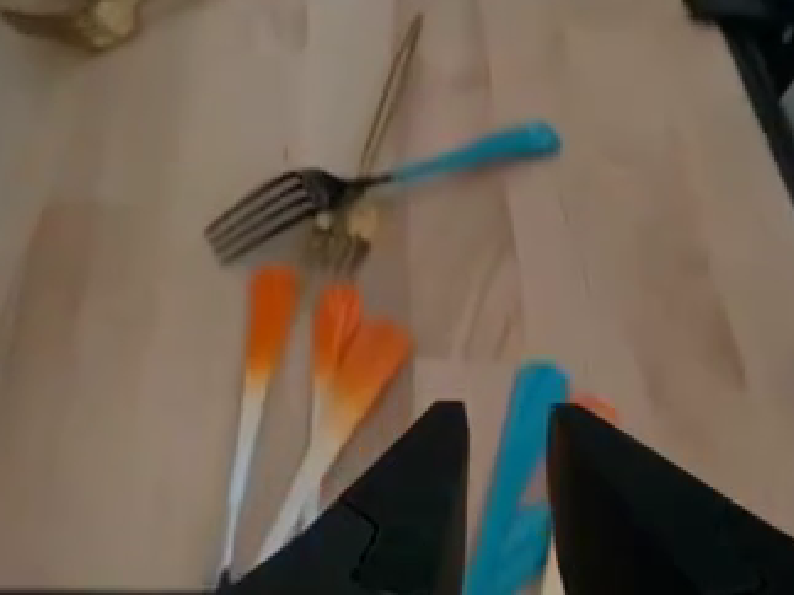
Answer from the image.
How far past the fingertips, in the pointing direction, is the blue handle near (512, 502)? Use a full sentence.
The approach-axis offset between the TCP and the blue handle near (512, 502) is 13 centimetres.

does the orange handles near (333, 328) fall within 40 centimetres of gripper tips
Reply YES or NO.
YES

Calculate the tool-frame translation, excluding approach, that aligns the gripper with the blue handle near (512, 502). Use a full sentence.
The in-plane displacement from the gripper axis to the blue handle near (512, 502) amounts to 1 centimetre right and 10 centimetres down.

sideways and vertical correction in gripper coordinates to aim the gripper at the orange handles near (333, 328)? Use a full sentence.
The in-plane displacement from the gripper axis to the orange handles near (333, 328) amounts to 5 centimetres left and 5 centimetres down.

